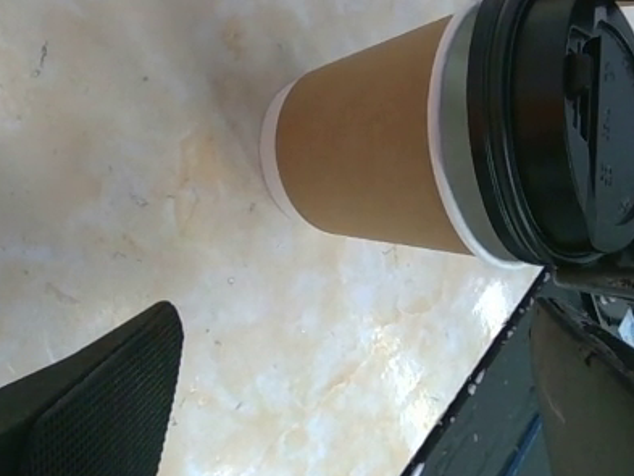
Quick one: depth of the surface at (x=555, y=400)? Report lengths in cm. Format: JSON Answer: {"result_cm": 12.7}
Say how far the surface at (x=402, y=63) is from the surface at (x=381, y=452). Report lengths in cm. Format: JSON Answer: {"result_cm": 18.5}
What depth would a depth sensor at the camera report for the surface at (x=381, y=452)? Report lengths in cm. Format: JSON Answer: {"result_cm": 31.6}
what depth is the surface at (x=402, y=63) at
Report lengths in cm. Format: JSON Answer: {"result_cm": 20.7}
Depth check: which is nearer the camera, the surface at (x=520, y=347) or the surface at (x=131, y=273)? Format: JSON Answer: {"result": "surface at (x=131, y=273)"}
